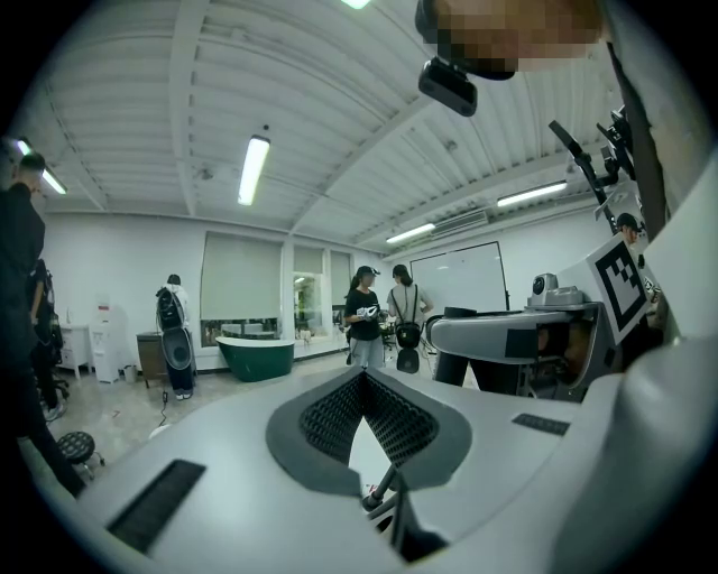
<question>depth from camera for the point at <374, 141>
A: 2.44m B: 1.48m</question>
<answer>B</answer>
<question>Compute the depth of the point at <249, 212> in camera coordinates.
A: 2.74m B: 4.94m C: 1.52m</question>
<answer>A</answer>
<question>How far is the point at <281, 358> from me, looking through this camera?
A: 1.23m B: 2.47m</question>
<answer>B</answer>
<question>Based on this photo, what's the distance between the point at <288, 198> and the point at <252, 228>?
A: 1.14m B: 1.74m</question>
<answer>A</answer>
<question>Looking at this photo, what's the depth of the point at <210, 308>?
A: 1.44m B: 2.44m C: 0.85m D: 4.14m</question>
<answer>B</answer>
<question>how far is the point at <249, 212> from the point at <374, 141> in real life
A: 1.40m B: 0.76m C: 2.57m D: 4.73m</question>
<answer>C</answer>
